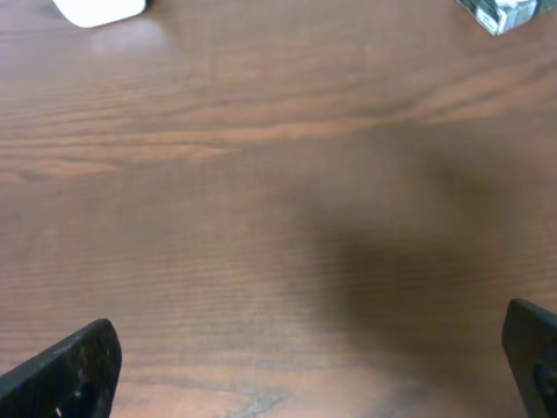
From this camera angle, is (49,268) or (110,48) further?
(110,48)

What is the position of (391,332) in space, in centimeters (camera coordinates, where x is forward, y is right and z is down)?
(22.4, 6.9, 7.5)

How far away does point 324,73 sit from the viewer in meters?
0.325

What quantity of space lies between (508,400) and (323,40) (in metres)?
0.309

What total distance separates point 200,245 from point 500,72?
0.270 metres

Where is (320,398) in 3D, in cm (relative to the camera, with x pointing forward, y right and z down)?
(21.8, 2.5, 11.0)

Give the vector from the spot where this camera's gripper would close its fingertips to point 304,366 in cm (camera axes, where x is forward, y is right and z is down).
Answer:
(13.2, 1.1, 6.1)

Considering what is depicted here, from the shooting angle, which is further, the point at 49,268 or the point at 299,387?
the point at 49,268

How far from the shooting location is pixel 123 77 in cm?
37.7

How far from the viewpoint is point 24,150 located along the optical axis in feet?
1.180

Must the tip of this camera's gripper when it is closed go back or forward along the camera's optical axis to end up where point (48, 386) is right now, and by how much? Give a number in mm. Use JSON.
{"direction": "back", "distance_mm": 24}

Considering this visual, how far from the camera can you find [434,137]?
275 millimetres

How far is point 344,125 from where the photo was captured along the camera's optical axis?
0.297 m

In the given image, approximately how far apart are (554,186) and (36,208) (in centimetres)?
39.7

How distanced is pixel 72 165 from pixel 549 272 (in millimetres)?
373

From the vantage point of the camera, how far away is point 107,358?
0.092 meters

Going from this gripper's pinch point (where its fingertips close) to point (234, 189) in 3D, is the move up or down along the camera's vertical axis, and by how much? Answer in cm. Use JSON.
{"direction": "up", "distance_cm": 4.9}

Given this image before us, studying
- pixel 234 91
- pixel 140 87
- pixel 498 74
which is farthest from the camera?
pixel 140 87

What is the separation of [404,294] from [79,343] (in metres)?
0.195

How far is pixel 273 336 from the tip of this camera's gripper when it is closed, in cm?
15.2

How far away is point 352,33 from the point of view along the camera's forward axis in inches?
13.34

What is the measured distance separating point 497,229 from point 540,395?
0.180 meters

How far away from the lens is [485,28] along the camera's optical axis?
1.013 ft

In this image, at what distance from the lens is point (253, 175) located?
29.4cm

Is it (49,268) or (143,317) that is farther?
(49,268)

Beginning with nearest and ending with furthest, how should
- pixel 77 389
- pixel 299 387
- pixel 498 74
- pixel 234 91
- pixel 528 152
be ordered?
1. pixel 77 389
2. pixel 299 387
3. pixel 528 152
4. pixel 498 74
5. pixel 234 91

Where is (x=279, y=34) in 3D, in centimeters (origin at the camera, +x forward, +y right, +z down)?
(35.8, 0.1, -16.7)
